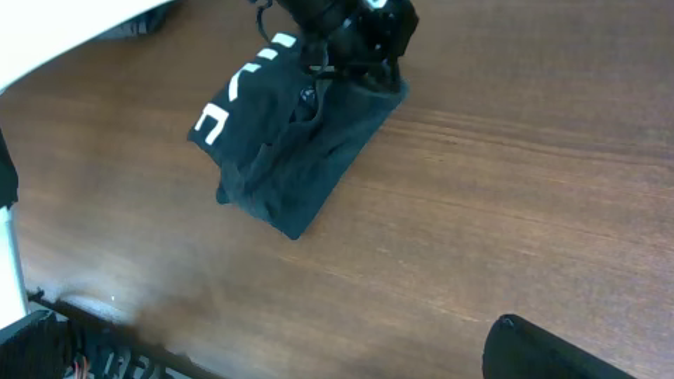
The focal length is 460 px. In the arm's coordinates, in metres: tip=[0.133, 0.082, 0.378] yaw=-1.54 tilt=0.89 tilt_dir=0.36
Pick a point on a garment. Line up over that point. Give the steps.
Garment: pixel (298, 122)
Going straight down, the gripper lands at: (429, 357)
Gap right in the image ≈ -0.107 m
Gap up in the image ≈ 0.242 m
Image right, in the arm's axes = (cos(yaw), sin(yaw)) = (cos(-1.54), sin(-1.54)) = (0.031, -1.000)
Image up, in the arm's axes = (-sin(yaw), cos(yaw)) = (1.000, 0.031)
Move = gap right × image right + gap up × image up = -0.107 × (0.031, -1.000) + 0.242 × (1.000, 0.031) = (0.239, 0.115) m
Goal = tip + move = (0.133, 0.082) + (0.239, 0.115) = (0.372, 0.197) m
Distance to move = √(0.239² + 0.115²) = 0.265 m
Lined up already (within 0.02 m)? 0.265 ≥ 0.02, so no
